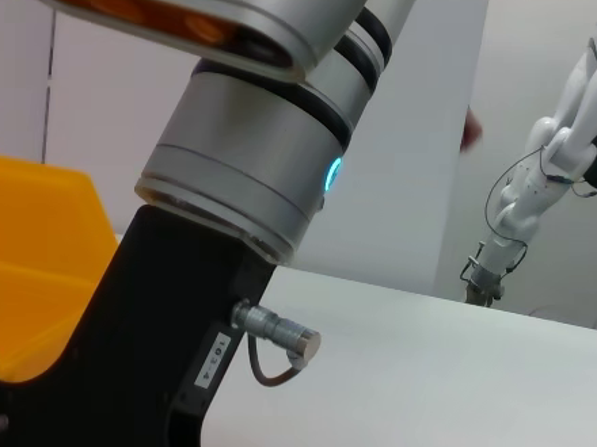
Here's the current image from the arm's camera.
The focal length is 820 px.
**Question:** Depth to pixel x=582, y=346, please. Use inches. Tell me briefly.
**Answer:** Seen from the camera, pixel x=582, y=346 lies at a depth of 26.8 inches.

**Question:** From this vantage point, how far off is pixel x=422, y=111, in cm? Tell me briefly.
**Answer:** The depth of pixel x=422, y=111 is 75.9 centimeters.

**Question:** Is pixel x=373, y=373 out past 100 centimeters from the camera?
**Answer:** No.

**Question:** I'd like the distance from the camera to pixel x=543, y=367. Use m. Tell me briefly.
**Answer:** The distance between the lens and pixel x=543, y=367 is 0.617 meters.

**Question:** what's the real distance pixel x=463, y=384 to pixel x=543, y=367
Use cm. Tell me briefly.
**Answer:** Measured in 3D, the distance from pixel x=463, y=384 to pixel x=543, y=367 is 9.0 centimeters.

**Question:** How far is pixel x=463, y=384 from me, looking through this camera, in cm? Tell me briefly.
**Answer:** Measured from the camera, pixel x=463, y=384 is 56.3 centimeters away.

